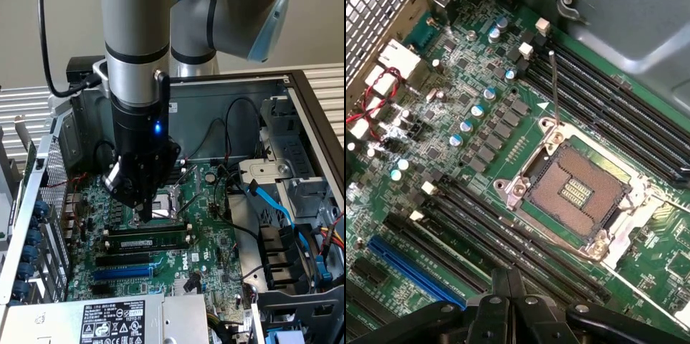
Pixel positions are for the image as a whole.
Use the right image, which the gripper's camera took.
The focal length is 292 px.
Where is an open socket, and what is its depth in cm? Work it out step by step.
Position in the image: (577, 192)
Edges: (545, 237), (609, 150)
Apparent size = sqrt((609 - 545)**2 + (237 - 150)**2) = 108 px
Physical size ~ 7.8 cm
Depth = focal length * physical size / apparent size = 292 * 7.8 / 108 = 21.1 cm
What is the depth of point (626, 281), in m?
0.21
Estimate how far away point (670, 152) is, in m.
0.21
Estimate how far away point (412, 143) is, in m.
0.22
